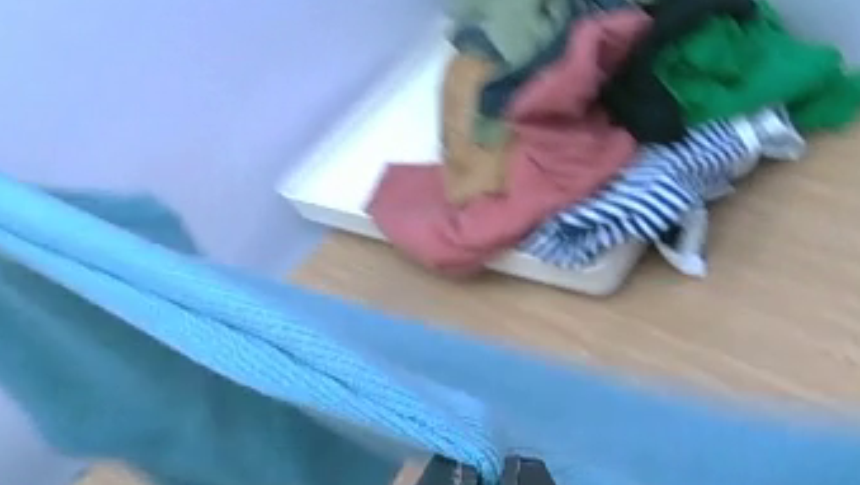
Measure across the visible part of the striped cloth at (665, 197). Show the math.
Physical size ≈ 8.1 cm
Opposite edges: (636, 160), (702, 244)
Size in pixels = √((702 − 636)² + (244 − 160)²) = 107 px
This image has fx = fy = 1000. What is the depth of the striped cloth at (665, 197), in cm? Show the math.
Distance = focal length × physical size ÷ size in pixels = 1000 × 8.1 ÷ 107 = 75.7 cm
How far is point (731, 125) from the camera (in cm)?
73.9
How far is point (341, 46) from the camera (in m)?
0.966
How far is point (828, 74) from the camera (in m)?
0.758
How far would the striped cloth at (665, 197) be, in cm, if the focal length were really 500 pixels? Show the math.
Distance = focal length × physical size ÷ size in pixels = 500 × 8.1 ÷ 107 = 37.9 cm
